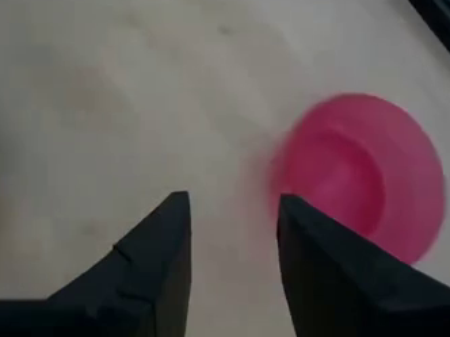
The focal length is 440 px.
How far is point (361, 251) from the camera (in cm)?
7.3
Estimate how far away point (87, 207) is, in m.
0.289
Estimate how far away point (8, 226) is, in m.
0.275
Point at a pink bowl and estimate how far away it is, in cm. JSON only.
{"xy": [359, 179], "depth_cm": 33.6}
